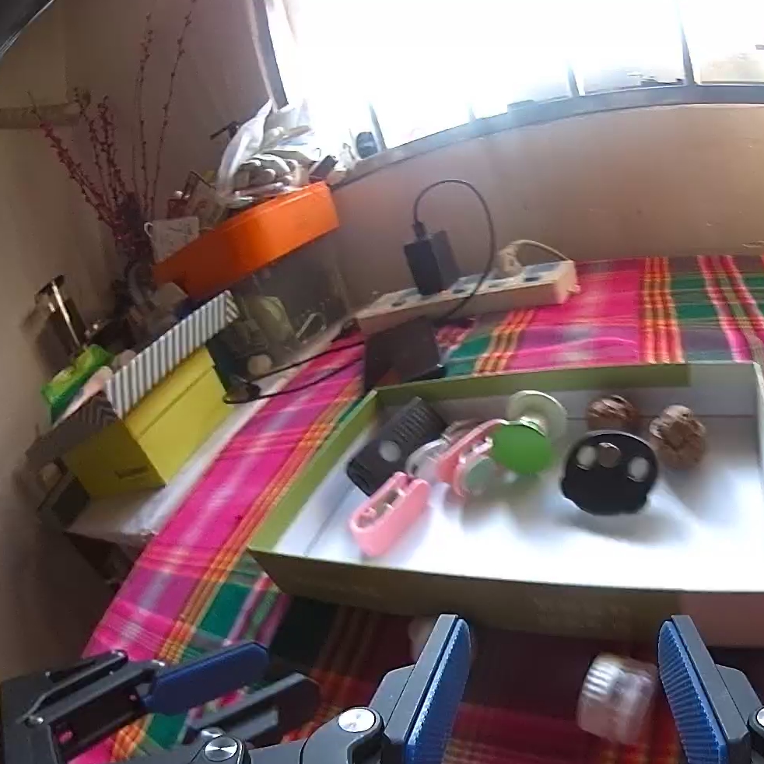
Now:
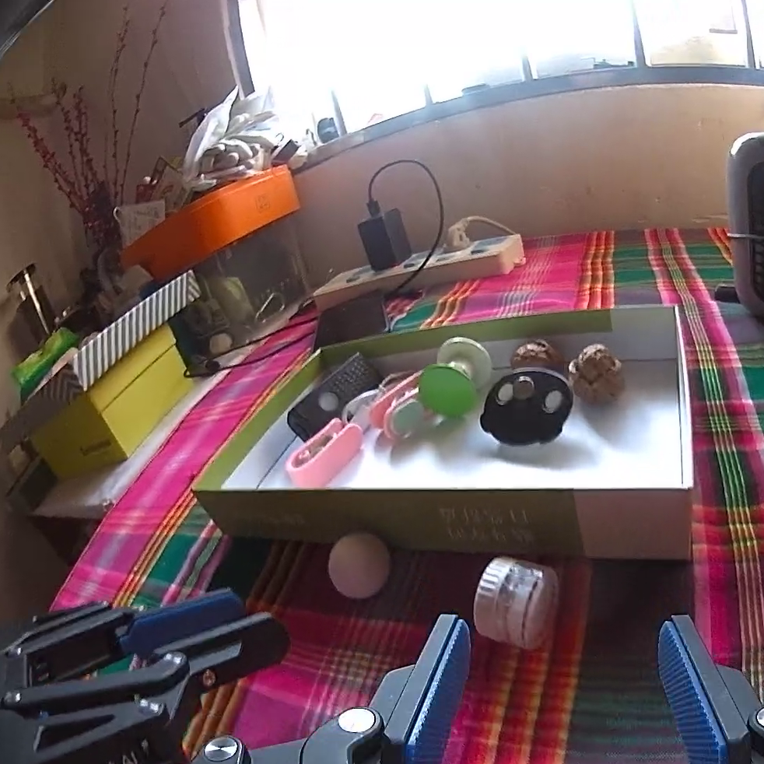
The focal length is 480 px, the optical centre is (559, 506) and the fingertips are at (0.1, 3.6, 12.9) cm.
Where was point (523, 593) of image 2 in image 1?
[631, 696]
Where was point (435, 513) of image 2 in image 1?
[527, 601]
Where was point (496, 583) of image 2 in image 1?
[603, 687]
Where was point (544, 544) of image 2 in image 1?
[639, 634]
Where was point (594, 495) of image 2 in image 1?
[704, 595]
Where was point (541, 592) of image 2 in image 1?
[645, 691]
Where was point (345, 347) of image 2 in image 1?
[403, 389]
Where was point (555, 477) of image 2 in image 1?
[645, 554]
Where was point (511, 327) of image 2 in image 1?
[582, 377]
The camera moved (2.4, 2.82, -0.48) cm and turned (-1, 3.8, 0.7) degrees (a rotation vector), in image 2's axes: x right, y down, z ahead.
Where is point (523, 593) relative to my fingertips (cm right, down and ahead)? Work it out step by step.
In image 1: (631, 696)
Lens distortion: too large to triangulate
Estimated depth ≈ 14.0 cm
Right of the camera = (x − centre x) × depth / focal length = (523 − 559) × 14.0 / 480 = -1.1 cm
Down from the camera = (y − centre y) × depth / focal length = (593 − 506) × 14.0 / 480 = 2.5 cm
Offset = (right, down, depth) − fingertips = (-1.1, 2.5, 14.0) − (0.1, 3.6, 12.9) = (-1.2, -1.1, 1.1) cm
Is that point where the fingertips would close? maybe
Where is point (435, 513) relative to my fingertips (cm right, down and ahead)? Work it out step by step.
In image 1: (527, 601)
Lens distortion: small
Without the rotation = (527, 601) rotated by (1, -3.8, -0.7) degrees = (496, 593)
Shift in y = 593 − 513 = 80 px
Pixels from centre = 593 − 506 = 87 px
Depth = (focal length × move down − pixels from centre × move ahead) / shift = (480 × 2.82 − 87 × (-0.48)) / 80 = (1353.6 − (-41.76)) / 80 = 1395.36 / 80 = 17.4 cm
Right of the camera = (x − centre x) × depth / focal length = (435 − 559) × 17.4 / 480 = -4.5 cm
Down from the camera = (y − centre y) × depth / focal length = (513 − 506) × 17.4 / 480 = 0.3 cm
Offset = (right, down, depth) − fingertips = (-4.5, 0.3, 17.4) − (0.1, 3.6, 12.9) = (-4.6, -3.3, 4.5) cm
Is that point where the fingertips would close? no
